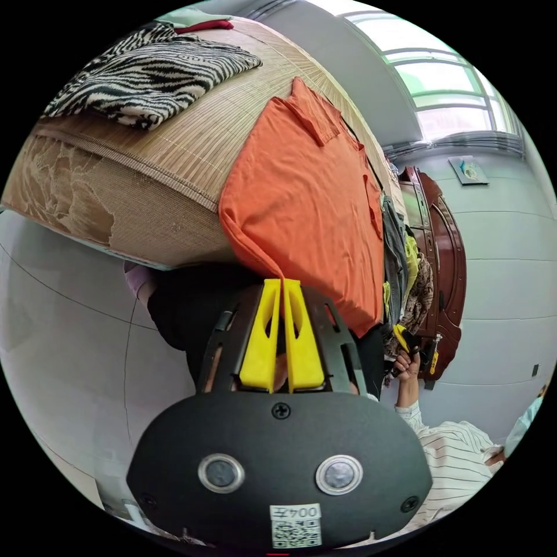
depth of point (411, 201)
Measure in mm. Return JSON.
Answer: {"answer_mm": 1321}
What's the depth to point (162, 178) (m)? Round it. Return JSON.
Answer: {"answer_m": 0.11}
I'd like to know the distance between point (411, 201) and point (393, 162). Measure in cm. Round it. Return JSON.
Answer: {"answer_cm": 92}
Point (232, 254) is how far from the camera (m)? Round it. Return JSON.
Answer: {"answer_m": 0.20}
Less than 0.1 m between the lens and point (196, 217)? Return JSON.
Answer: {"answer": false}
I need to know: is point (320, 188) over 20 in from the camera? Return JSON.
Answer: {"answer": false}
